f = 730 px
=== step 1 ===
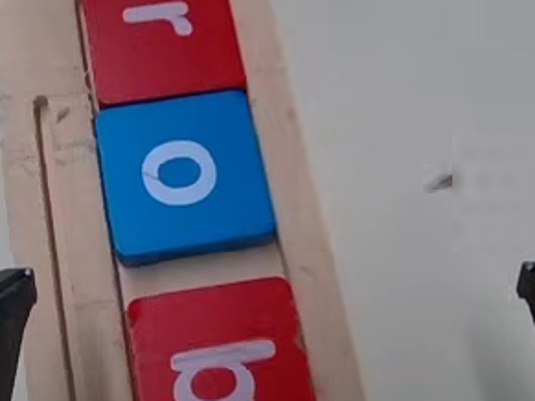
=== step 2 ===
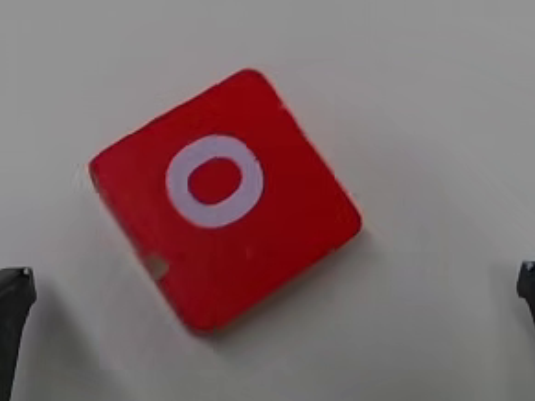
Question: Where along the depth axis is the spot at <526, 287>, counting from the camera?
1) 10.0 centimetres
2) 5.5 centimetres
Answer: 1

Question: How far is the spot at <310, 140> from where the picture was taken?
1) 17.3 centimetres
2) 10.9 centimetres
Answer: 2

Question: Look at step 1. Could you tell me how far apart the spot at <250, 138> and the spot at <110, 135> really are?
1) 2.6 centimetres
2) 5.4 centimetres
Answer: 1

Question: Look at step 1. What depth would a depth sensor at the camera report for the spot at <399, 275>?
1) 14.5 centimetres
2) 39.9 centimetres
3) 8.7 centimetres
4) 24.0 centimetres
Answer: 1

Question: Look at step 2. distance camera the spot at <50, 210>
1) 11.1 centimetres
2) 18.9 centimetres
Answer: 1

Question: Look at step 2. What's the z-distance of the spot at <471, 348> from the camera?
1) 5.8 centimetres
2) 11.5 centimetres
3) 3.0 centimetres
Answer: 2

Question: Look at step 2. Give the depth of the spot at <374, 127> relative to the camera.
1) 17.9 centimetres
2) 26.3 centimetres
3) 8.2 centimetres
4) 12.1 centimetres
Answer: 4

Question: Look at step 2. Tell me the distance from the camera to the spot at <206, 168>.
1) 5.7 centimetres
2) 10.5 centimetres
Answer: 2

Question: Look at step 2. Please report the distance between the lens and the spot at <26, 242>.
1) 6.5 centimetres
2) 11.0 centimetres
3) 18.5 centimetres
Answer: 2

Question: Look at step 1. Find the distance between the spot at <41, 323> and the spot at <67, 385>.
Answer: 1.2 centimetres

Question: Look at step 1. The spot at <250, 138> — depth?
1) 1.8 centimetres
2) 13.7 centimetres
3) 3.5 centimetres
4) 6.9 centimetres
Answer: 2

